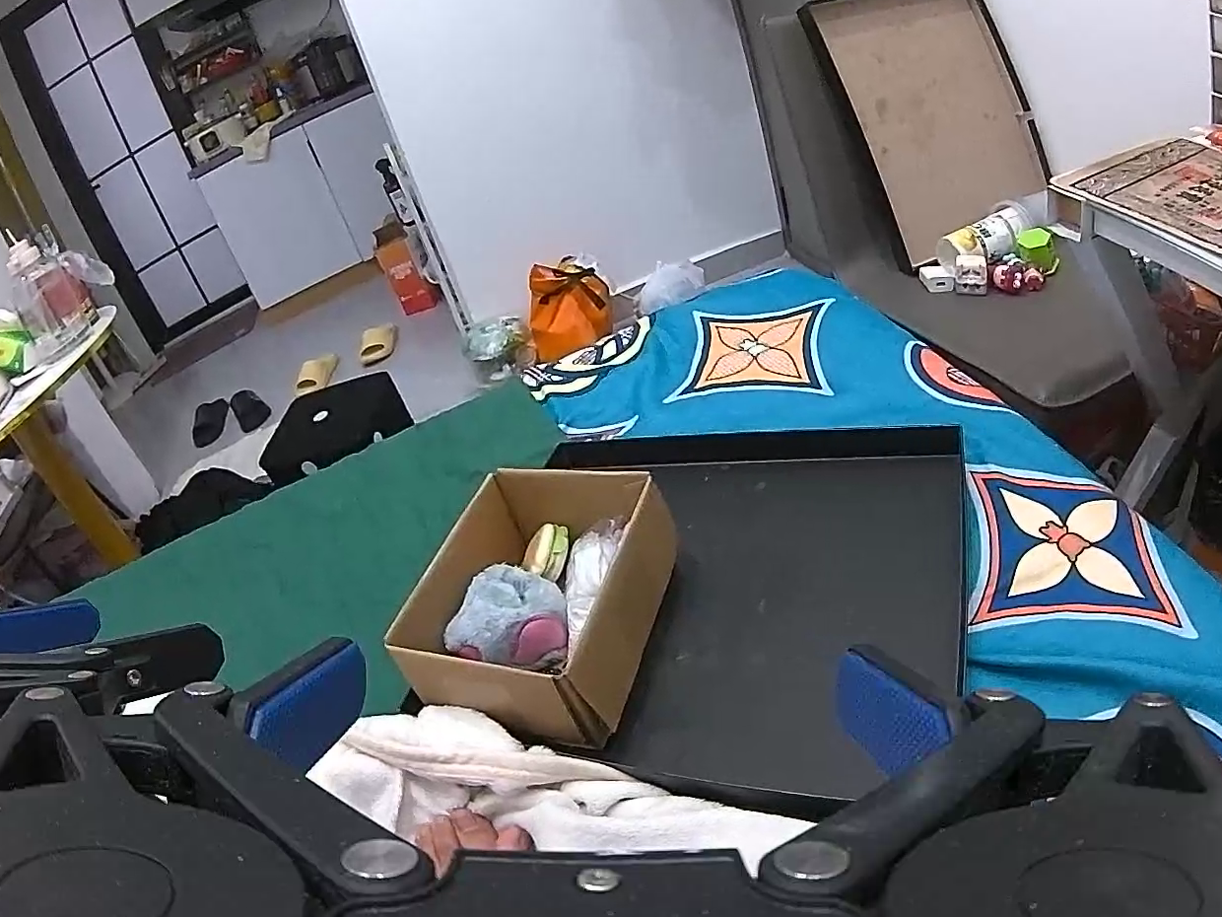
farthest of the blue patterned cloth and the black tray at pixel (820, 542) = the black tray
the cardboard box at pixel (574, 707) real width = 179 millimeters
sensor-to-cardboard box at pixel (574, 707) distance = 461 millimeters
